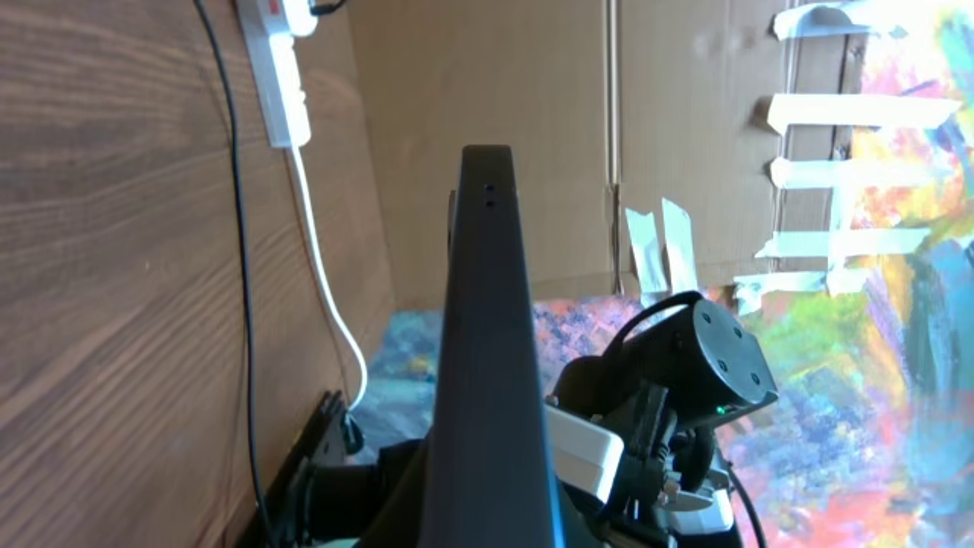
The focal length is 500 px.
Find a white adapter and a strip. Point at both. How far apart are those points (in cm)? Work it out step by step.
White adapter: at (289, 23), depth ≈ 44.4 cm
Strip: at (871, 241), depth ≈ 96.4 cm
Offset across the image ≈ 94.8 cm
Depth offset = 96.4 - 44.4 = 52.0 cm
Straight-line distance = sqrt(offset across the image^2 + depth offset^2) = sqrt(94.8^2 + 52.0^2) = 108.1 cm
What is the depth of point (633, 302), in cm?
98.5
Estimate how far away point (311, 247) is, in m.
0.58
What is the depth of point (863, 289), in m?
1.00
